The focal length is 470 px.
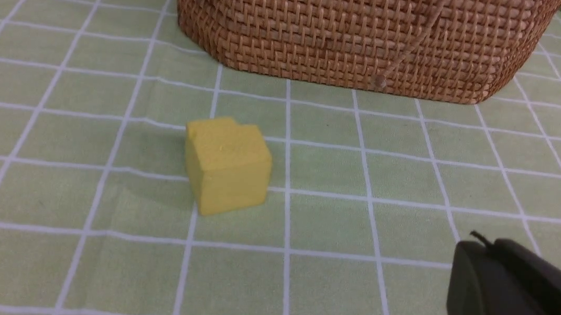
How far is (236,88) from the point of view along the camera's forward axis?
1.030ft

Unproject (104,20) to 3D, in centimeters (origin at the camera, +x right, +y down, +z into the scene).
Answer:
(-12.2, -9.5, 33.5)

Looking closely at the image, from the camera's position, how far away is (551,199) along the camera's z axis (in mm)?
307

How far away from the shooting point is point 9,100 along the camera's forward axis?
264 millimetres

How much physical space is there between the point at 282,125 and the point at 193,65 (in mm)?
76

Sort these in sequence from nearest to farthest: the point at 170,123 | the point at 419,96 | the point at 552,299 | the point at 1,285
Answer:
the point at 552,299
the point at 1,285
the point at 170,123
the point at 419,96

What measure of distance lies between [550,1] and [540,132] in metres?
0.111

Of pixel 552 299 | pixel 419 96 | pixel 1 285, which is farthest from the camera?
pixel 419 96

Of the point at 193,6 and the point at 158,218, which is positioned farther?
the point at 193,6

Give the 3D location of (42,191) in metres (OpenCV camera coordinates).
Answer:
(-0.111, 0.016, 0.229)

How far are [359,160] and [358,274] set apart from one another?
83 mm

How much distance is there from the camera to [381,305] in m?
0.224

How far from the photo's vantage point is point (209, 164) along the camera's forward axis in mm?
220

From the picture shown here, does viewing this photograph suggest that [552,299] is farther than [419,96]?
No

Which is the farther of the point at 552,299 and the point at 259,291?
the point at 259,291

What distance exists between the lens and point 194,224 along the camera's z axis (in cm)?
23.3

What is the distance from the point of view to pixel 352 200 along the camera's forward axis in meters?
0.267

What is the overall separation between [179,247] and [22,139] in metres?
0.101

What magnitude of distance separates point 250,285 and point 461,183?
15.9 cm

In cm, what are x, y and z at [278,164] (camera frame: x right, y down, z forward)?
(-0.1, 0.4, 27.4)

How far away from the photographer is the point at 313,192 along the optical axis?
265 mm

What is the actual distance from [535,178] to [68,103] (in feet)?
0.985

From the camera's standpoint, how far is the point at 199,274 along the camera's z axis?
21.5cm
